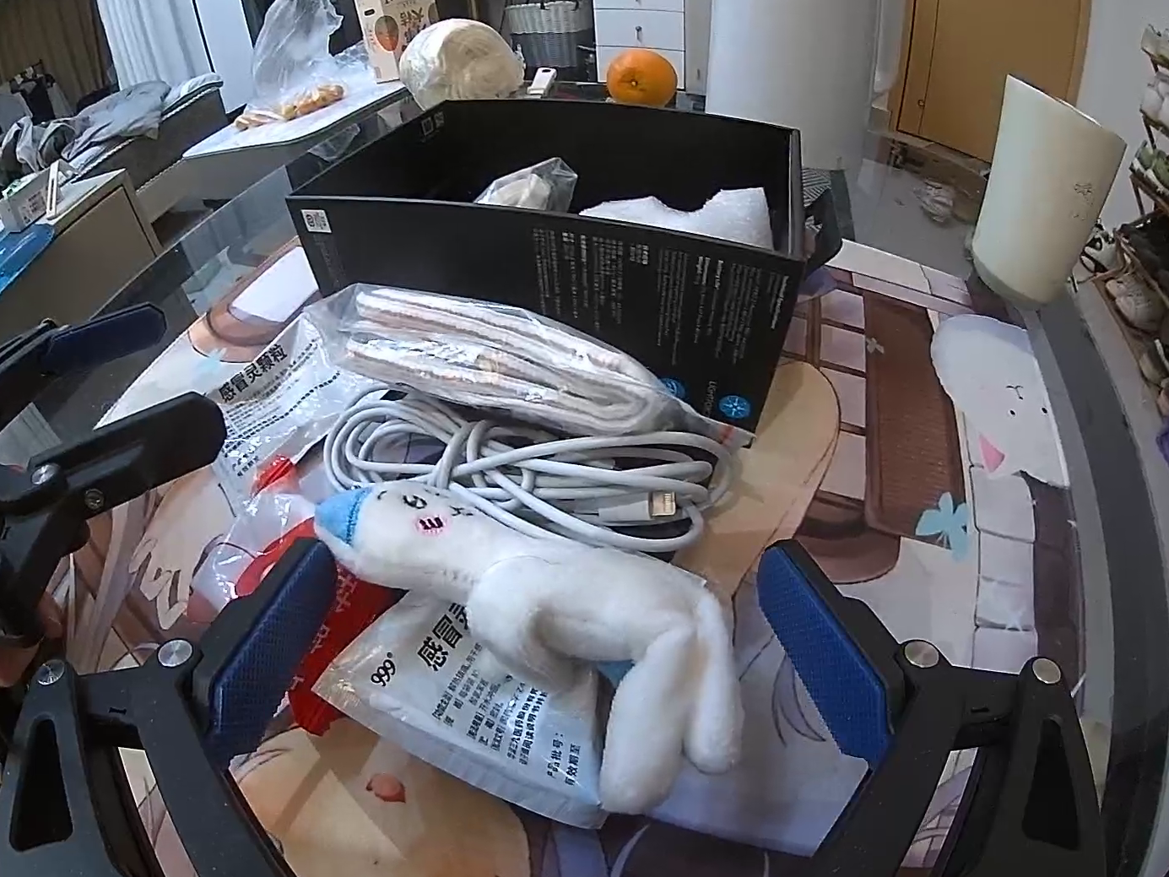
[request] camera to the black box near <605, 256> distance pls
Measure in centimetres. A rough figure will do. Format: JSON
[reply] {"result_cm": 13}
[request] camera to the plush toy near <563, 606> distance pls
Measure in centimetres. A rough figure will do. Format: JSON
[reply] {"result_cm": 9}
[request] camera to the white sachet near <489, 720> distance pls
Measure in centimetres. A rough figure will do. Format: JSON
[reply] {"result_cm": 10}
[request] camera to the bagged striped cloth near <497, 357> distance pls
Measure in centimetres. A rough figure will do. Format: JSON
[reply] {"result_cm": 13}
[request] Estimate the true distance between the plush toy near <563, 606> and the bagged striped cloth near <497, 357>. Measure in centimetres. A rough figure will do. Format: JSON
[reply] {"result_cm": 6}
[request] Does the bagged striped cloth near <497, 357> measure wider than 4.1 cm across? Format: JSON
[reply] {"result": false}
